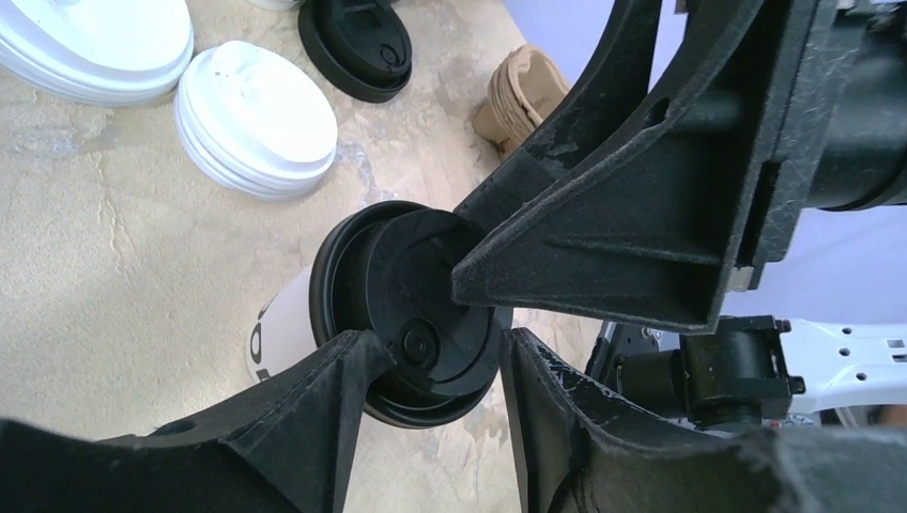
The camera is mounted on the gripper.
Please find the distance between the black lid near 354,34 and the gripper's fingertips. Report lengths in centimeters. The black lid near 354,34 sits 25.7 centimetres from the gripper's fingertips.
